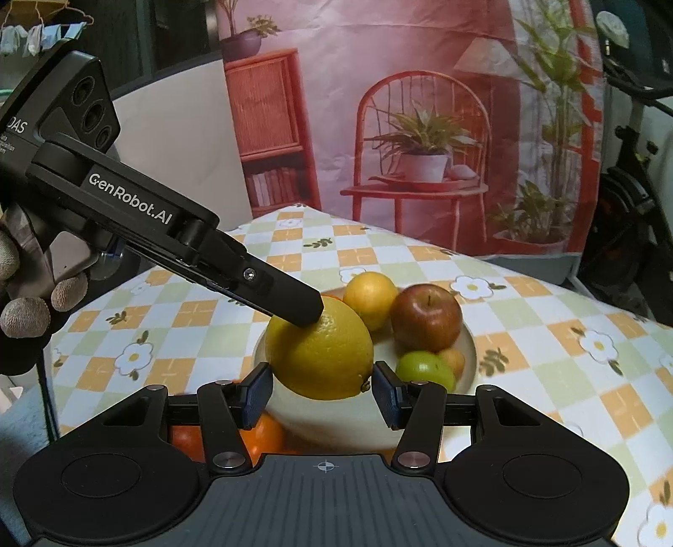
The depth of the plate at (469,337) is 255 mm.
The extra depth of pixel (371,40) over pixel (287,281) is 487 mm.
Checking pixel (348,415) against pixel (118,184), the one with less depth is pixel (118,184).
The distance from the camera to pixel (206,116) is 1010 mm.
The actual distance between the plate at (469,337) and pixel (348,415) is close to 126 mm.
Pixel (368,277) lies at roughly 299 mm from the camera.
The z-distance from the camera to pixel (437,447) is 60 mm.
